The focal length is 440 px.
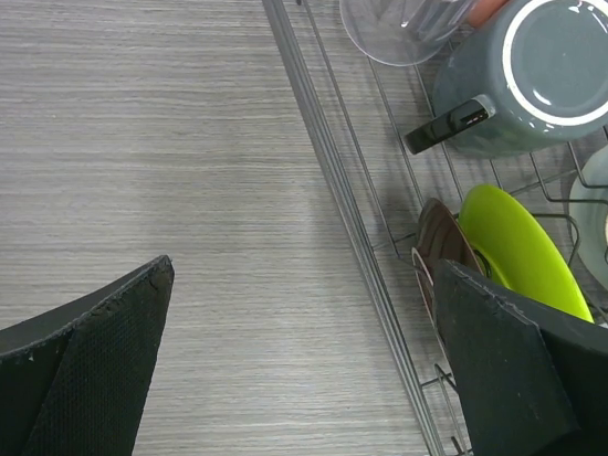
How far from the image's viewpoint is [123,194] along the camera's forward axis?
31.6 cm

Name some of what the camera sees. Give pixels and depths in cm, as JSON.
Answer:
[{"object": "lime-green plate", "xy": [521, 253], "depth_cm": 21.1}]

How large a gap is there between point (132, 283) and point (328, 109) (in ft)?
0.772

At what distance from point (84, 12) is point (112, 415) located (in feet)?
1.002

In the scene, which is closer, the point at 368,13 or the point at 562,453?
the point at 562,453

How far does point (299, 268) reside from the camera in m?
0.325

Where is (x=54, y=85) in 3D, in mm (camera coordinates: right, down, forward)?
(-178, -102, 310)

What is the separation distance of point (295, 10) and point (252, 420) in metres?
0.308

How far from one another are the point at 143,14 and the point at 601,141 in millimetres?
364

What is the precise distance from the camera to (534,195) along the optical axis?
332 mm

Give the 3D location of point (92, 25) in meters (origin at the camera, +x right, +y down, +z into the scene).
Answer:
(-0.152, -0.145, 0.310)

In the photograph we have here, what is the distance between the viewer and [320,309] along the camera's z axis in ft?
1.075

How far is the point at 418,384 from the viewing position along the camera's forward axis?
33.4cm

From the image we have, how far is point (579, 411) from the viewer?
7.2 centimetres

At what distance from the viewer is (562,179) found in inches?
13.09

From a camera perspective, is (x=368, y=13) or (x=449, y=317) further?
(x=368, y=13)

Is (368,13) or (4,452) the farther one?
(368,13)

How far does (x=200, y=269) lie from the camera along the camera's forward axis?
12.66 inches
